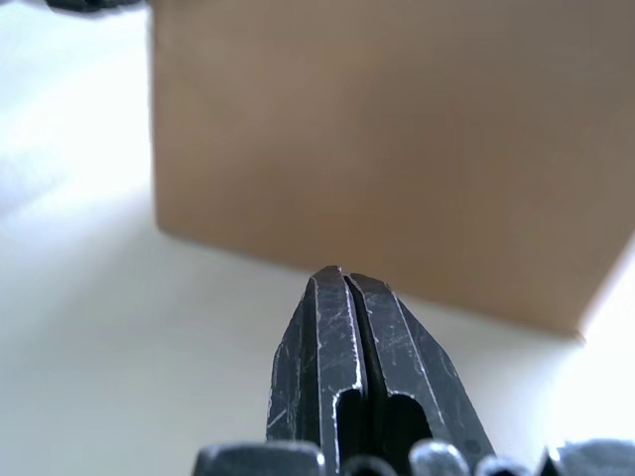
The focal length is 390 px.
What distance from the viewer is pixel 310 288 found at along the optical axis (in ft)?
0.26

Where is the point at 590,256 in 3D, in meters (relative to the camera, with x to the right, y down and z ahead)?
(0.092, 0.006, 0.128)

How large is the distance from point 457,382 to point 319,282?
31mm

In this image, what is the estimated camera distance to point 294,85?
0.412ft

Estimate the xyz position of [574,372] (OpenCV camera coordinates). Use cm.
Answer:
(9.4, 4.8, 13.9)

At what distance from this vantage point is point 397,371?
5.9 centimetres

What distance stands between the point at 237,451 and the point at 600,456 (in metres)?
0.04

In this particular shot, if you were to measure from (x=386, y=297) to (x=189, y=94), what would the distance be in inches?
4.30

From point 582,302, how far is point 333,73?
0.12 metres

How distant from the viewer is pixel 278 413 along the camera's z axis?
59 mm

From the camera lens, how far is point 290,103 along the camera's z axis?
12.9 cm

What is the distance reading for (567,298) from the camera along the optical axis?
14.1 centimetres

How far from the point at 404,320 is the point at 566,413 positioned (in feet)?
0.34

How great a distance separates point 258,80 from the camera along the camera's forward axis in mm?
129

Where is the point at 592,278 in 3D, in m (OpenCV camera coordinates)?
(0.096, 0.014, 0.133)

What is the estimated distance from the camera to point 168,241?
19.2 cm

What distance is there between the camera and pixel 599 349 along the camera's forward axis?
144 millimetres

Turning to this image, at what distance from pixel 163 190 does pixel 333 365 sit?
0.465ft
